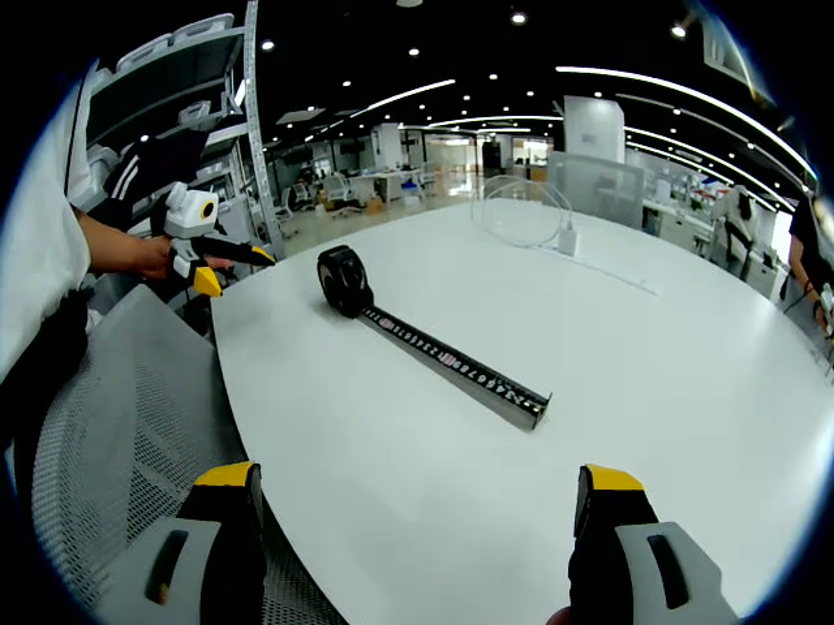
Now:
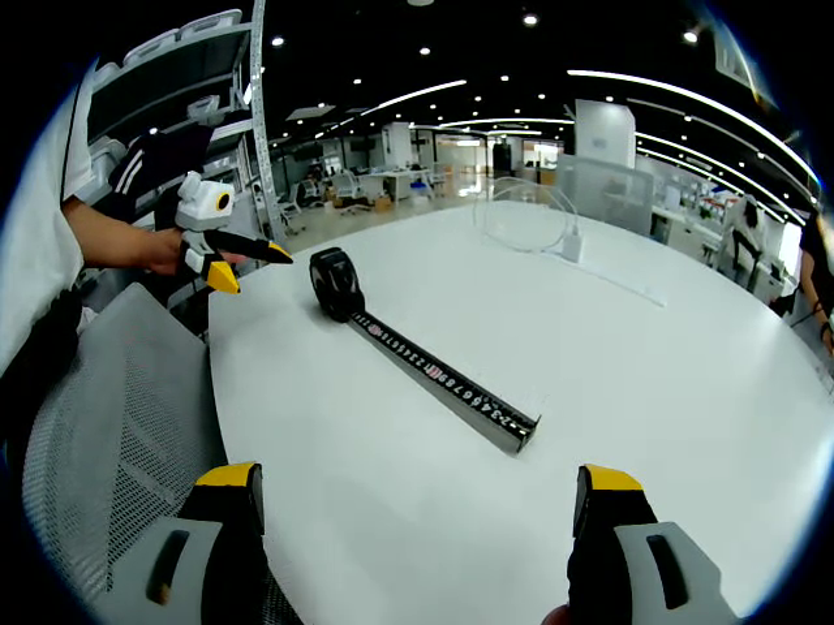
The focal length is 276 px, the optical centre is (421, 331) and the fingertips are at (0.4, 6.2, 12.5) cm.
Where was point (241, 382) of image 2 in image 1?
[249, 380]
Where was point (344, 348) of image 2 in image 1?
[354, 342]
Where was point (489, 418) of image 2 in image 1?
[504, 398]
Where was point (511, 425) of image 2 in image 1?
[525, 403]
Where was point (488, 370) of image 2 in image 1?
[499, 358]
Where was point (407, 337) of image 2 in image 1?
[419, 329]
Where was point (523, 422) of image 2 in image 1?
[536, 400]
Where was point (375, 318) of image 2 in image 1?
[386, 312]
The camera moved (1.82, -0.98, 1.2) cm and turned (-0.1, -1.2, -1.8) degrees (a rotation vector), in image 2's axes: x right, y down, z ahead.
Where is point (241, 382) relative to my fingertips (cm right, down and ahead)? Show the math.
In image 1: (249, 380)
Lens distortion: too large to triangulate
Depth: about 26.6 cm
Right of the camera: about -20.7 cm
Down from the camera: about 5.8 cm
From the fingertips = (right, down, depth) - fingertips = (-20.7, 5.8, 26.6) - (0.4, 6.2, 12.5) = (-21.1, -0.4, 14.1) cm
If I closed now, would that point be between the fingertips? no
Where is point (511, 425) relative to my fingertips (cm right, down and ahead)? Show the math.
In image 1: (525, 403)
Lens distortion: small
With the camera's turn undone = (525, 403) rotated by (0.1, 1.2, 1.8) degrees = (529, 406)
Disparity in y = 406 - 425 = -19 px
Pixels from centre = 406 - 331 = 75 px
Depth = (focal length * move down - pixels from centre * move ahead) / disparity = (276 * (-0.98) - 75 * 1.2) / (-19) = (-270.48 - 90) / (-19) = -360.48 / (-19) = 19.0 cm
Right of the camera: about 6.7 cm
Down from the camera: about 7.0 cm
From the fingertips = (right, down, depth) - fingertips = (6.7, 7.0, 19.0) - (0.4, 6.2, 12.5) = (6.3, 0.8, 6.5) cm
If I closed now, would that point be between the fingertips? no
